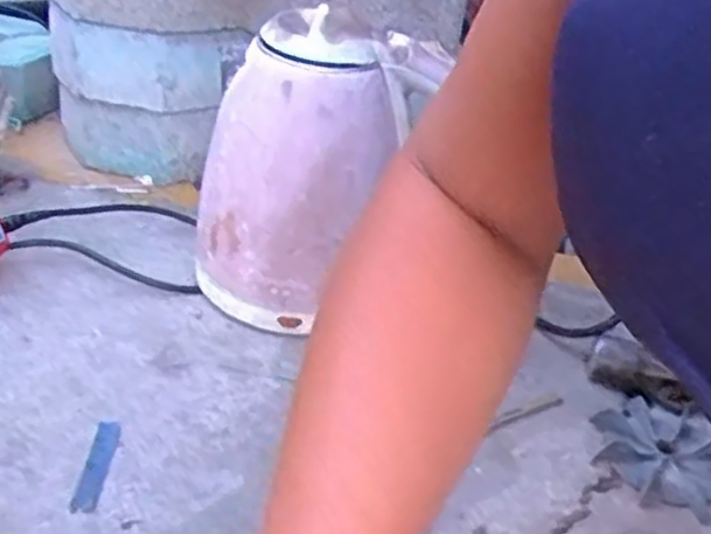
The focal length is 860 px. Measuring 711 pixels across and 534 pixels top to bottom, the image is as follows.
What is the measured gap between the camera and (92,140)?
0.803 meters

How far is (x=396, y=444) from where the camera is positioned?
0.297 metres

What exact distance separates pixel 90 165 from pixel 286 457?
1.958 feet

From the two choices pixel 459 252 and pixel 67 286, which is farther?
pixel 67 286

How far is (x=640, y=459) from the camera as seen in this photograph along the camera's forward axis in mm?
566

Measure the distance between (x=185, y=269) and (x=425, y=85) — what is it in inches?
9.84

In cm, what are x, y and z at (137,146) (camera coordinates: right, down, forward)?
(-20.6, -11.4, 80.1)

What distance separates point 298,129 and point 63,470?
257 millimetres

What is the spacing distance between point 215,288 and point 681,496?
35.0 cm

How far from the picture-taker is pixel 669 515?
53.8cm

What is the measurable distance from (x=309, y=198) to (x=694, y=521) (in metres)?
0.314

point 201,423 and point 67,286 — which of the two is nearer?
point 201,423

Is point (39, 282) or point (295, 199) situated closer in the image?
point (295, 199)

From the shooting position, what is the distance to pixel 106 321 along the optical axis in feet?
2.061

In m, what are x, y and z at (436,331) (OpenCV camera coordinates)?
(0.029, 0.023, 0.318)

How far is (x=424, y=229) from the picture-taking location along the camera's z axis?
33.1 centimetres

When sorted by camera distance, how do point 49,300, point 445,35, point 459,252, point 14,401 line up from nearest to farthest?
point 459,252, point 14,401, point 49,300, point 445,35

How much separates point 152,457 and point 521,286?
0.941 ft

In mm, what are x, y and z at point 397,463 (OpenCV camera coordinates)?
(14, 65, 295)

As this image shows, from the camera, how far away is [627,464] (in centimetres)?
56.4

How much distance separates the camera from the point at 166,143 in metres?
0.800

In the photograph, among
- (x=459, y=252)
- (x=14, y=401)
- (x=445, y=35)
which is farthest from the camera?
(x=445, y=35)

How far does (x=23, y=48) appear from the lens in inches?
35.28
